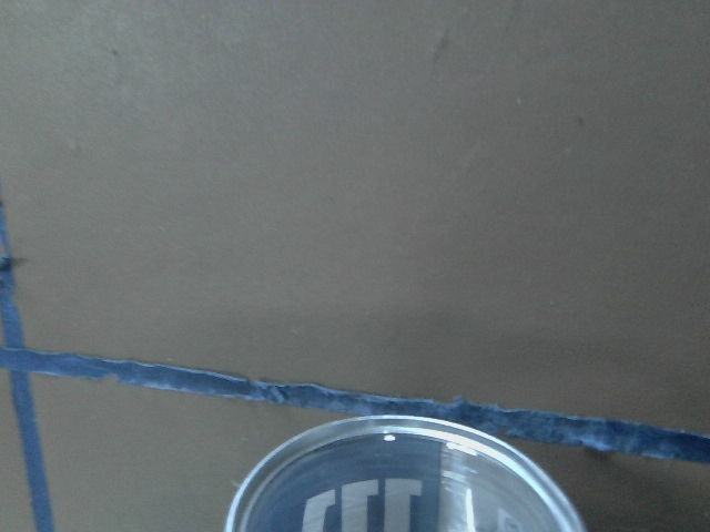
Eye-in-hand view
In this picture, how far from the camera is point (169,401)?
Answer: about 18.8 cm
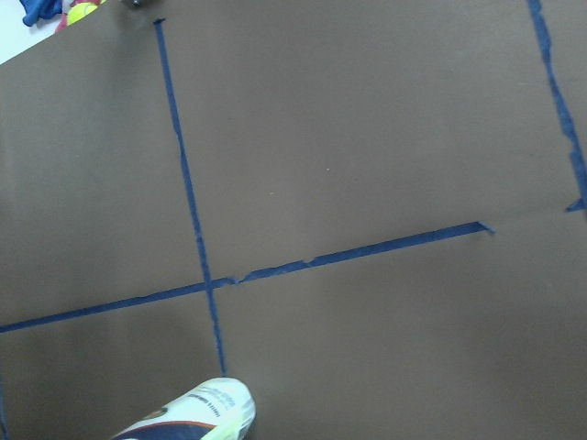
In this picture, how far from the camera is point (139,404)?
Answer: about 53.9 cm
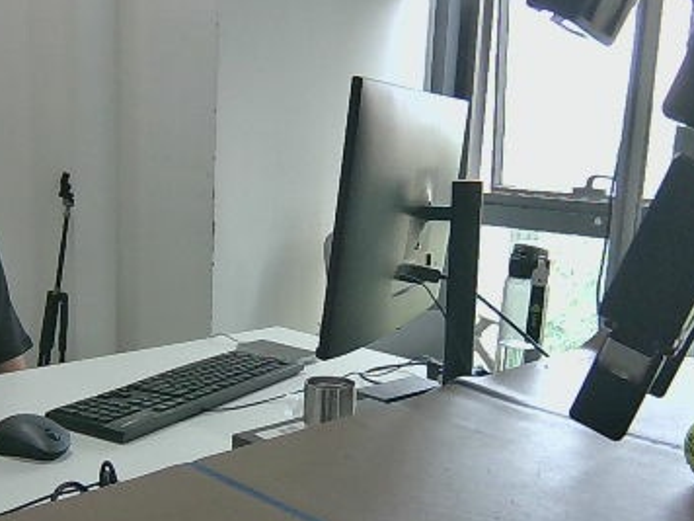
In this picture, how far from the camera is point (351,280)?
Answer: about 108.7 cm
